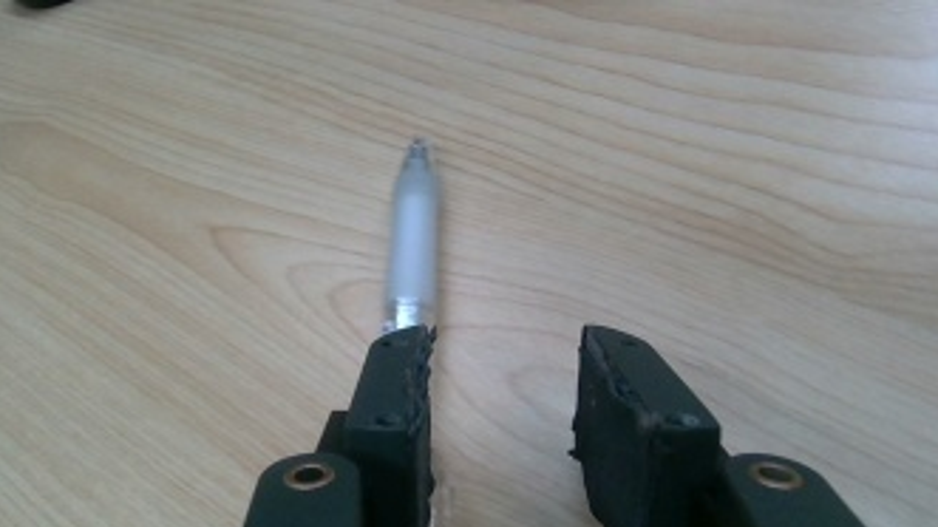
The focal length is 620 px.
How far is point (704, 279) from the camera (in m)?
0.131
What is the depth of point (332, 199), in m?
0.167
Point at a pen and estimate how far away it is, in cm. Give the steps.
Location: (415, 239)
Opposite edges: (391, 234), (436, 236)
Apparent size = √((436 - 391)² + (236 - 234)²) = 45 px
Real size ≈ 1.1 cm
Distance from the camera = focal length × real size / apparent size = 620 × 1.1 / 45 = 15.2 cm
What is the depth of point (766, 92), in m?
0.152
